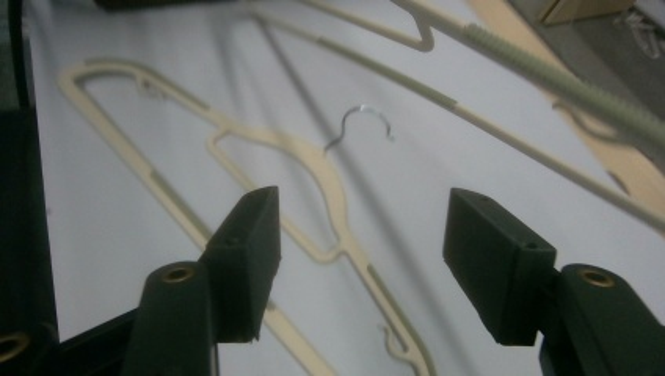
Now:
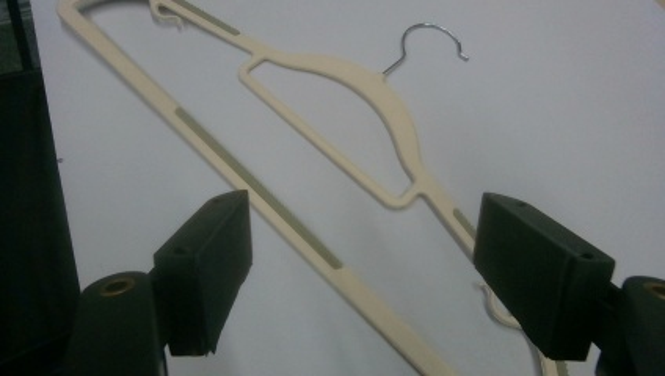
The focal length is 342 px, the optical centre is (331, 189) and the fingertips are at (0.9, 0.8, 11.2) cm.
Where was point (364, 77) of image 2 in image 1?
[308, 151]
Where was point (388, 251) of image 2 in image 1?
[313, 297]
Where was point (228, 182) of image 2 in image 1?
[190, 237]
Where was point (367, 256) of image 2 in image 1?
[296, 301]
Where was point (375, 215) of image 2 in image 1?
[305, 267]
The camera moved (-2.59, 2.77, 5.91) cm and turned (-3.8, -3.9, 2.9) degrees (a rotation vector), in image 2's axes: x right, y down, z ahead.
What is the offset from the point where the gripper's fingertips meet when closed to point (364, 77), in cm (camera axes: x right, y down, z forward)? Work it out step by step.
Match in image 1: (308, 151)
Lens distortion: small
With the camera's turn undone = (308, 151) rotated by (3.8, 3.9, -2.9) degrees = (329, 129)
Disparity in y = 129 - 77 = 52 px
Pixels from centre = 129 - 189 = -60 px
Depth = (focal length * move down - pixels from centre * move ahead) / disparity = (342 * 2.77 - (-60) * 5.91) / 52 = (947.34 - (-354.6)) / 52 = 1301.94 / 52 = 25.0 cm
Right of the camera = (x - centre x) * depth / focal length = (364 - 331) * 25.0 / 342 = 2.4 cm
Down from the camera = (y - centre y) * depth / focal length = (77 - 189) * 25.0 / 342 = -8.2 cm
From the fingertips = (right, down, depth) - fingertips = (2.4, -8.2, 25.0) - (0.9, 0.8, 11.2) = (1.5, -9.0, 13.8) cm
Would the fingertips close on that exact spot? no
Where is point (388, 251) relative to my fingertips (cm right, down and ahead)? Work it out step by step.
Match in image 1: (313, 297)
Lens distortion: small
With the camera's turn undone = (313, 297) rotated by (3.8, 3.9, -2.9) degrees = (341, 273)
Disparity in x = 341 - 388 = -47 px
Pixels from centre = 341 - 331 = 10 px
Depth = (focal length * move right - pixels from centre * move ahead) / disparity = (342 * (-2.59) - 10 * 5.91) / (-47) = (-885.78 - 59.1) / (-47) = -944.88 / (-47) = 20.1 cm
Right of the camera = (x - centre x) * depth / focal length = (388 - 331) * 20.1 / 342 = 3.4 cm
Down from the camera = (y - centre y) * depth / focal length = (251 - 189) * 20.1 / 342 = 3.6 cm
From the fingertips = (right, down, depth) - fingertips = (3.4, 3.6, 20.1) - (0.9, 0.8, 11.2) = (2.5, 2.8, 8.9) cm
Would the fingertips close on that exact spot? no
